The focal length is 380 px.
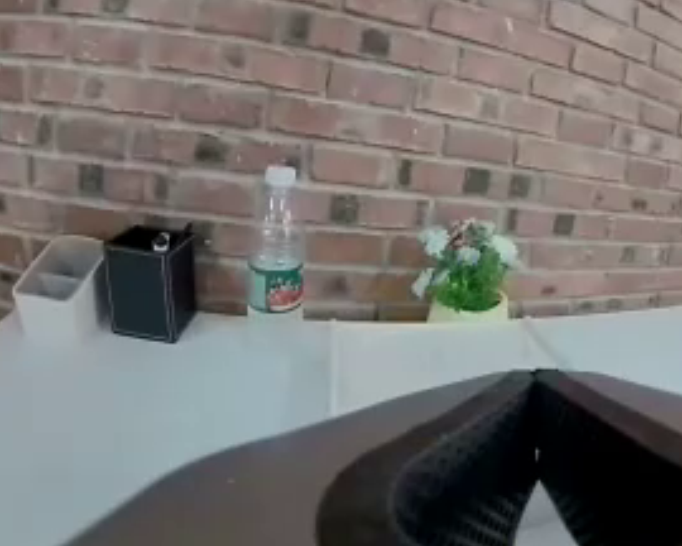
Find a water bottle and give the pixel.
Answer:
(276,246)

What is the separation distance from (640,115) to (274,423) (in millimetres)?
718

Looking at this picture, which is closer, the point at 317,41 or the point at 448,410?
the point at 448,410

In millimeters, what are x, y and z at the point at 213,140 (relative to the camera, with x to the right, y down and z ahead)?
(-176, -164, 521)

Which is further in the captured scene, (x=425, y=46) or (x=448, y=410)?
(x=425, y=46)

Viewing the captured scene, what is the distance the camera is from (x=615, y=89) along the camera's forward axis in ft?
1.549

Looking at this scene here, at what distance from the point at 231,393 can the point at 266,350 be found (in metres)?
0.089

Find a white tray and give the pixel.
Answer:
(56, 276)

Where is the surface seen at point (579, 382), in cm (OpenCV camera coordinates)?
(5.9, 3.3, 9.0)

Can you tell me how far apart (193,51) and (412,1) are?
0.300m

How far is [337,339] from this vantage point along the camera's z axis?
1.348ft

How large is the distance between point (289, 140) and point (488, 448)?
495 mm

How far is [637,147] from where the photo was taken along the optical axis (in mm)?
513

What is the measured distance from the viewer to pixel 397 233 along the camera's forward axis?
0.572 m

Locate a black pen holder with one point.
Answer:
(150, 281)

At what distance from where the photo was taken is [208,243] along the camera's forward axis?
0.574 meters

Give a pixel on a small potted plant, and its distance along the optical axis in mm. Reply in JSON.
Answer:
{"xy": [468, 269], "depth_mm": 470}

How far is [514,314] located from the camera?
634mm

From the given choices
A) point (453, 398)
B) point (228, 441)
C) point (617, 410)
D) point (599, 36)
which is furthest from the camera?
point (599, 36)

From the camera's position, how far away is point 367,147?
524 mm

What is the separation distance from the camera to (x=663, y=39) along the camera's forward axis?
1.391ft
